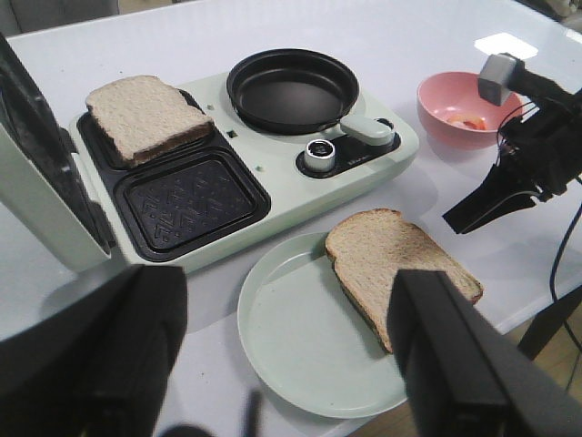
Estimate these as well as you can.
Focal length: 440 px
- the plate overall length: 16.7 centimetres
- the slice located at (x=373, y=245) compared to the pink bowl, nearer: The slice
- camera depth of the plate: 40.6 centimetres
